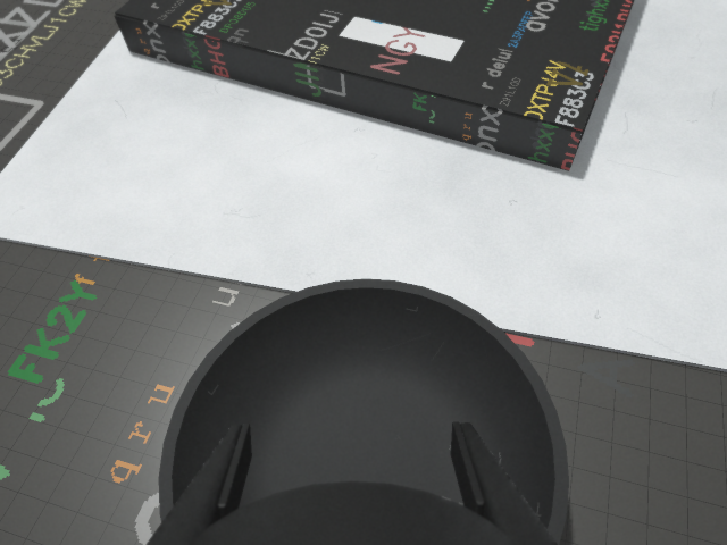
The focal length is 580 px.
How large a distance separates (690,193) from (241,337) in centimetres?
15.8

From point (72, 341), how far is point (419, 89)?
14.5 centimetres

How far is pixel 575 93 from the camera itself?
206mm

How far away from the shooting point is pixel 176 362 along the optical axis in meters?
0.175

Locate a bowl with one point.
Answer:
[368,397]

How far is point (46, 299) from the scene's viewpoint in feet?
0.626

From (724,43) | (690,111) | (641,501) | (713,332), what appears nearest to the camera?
(641,501)

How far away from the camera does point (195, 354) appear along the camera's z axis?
17.6 centimetres

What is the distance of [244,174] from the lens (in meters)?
0.217

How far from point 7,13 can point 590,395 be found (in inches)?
12.76

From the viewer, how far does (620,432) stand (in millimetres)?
156

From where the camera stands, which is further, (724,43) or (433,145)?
(724,43)

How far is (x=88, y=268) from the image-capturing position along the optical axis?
19.7 centimetres

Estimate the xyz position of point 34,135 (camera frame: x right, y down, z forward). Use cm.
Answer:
(-13.4, -5.6, 23.7)

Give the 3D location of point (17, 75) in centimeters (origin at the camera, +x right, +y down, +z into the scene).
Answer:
(-15.7, -8.9, 26.4)

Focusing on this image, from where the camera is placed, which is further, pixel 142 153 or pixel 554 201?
pixel 142 153

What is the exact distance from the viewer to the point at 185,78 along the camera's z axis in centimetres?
25.3

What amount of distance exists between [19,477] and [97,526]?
2.8cm
